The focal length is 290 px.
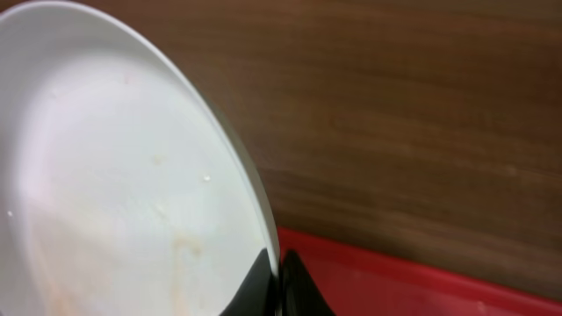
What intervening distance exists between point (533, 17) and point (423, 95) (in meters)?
0.144

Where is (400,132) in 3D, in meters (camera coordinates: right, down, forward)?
(0.114, -0.022, 0.264)

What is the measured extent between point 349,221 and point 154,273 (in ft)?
0.522

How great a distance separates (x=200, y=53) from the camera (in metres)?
0.325

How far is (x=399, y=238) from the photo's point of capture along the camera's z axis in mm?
233

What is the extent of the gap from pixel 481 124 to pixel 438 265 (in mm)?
134

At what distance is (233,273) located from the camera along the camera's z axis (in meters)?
0.121

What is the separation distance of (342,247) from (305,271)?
0.166 meters

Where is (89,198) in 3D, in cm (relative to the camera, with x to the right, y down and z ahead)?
(-9.9, 2.2, 14.8)

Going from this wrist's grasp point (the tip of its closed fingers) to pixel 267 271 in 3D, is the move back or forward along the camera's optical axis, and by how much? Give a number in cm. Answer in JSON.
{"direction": "back", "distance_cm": 2.0}

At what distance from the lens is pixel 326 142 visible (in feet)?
0.883

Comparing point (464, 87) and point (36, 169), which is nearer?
point (36, 169)

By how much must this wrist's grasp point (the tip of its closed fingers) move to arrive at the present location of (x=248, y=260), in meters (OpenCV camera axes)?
(-0.012, 0.008, 0.023)

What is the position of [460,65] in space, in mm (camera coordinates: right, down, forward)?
(180, -91, 279)

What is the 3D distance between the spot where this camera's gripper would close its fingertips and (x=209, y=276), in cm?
4.8

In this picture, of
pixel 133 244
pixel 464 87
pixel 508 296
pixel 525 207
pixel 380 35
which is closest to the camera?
pixel 133 244

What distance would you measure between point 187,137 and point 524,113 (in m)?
0.295

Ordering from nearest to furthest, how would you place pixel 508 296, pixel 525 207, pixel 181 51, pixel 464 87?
pixel 508 296 → pixel 525 207 → pixel 464 87 → pixel 181 51

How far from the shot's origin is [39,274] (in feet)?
0.545

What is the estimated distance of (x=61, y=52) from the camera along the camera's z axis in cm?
13.3

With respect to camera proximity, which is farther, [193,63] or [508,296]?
[193,63]

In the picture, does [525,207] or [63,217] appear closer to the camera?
[63,217]

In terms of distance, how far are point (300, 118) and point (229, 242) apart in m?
0.182

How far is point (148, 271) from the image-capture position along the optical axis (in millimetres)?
140

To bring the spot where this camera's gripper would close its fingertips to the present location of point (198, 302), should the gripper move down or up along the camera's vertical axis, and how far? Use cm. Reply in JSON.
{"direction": "down", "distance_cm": 3.2}

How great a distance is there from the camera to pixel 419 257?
0.742 feet

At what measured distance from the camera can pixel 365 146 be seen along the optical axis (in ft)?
0.864
